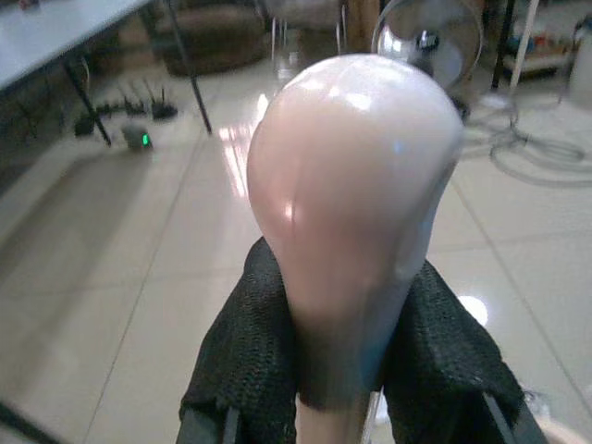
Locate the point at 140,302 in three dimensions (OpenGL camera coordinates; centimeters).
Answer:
(-44.0, -21.8, -103.3)

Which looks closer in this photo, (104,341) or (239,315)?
(239,315)

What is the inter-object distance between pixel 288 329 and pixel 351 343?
11mm

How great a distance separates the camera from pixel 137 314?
1004mm

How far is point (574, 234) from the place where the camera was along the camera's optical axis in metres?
0.997

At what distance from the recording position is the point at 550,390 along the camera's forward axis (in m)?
0.740

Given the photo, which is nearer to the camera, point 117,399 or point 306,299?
point 306,299

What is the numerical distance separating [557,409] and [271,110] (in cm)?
89.1

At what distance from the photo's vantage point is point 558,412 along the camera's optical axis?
0.710 m

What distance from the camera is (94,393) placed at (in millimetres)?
855

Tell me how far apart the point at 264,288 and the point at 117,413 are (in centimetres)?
93.9

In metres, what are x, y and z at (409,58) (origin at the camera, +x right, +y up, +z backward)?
(0.418, 0.630, -1.442)

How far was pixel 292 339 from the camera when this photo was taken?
65mm

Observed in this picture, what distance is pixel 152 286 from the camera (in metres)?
1.073

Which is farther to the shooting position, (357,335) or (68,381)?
(68,381)

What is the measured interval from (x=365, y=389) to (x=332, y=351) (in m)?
0.018

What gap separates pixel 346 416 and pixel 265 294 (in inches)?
1.47

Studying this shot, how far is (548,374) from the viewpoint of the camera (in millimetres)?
762

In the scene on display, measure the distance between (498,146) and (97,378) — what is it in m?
1.421

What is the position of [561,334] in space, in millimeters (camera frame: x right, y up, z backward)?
(567, -242, -815)

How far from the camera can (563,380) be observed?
75.0 centimetres
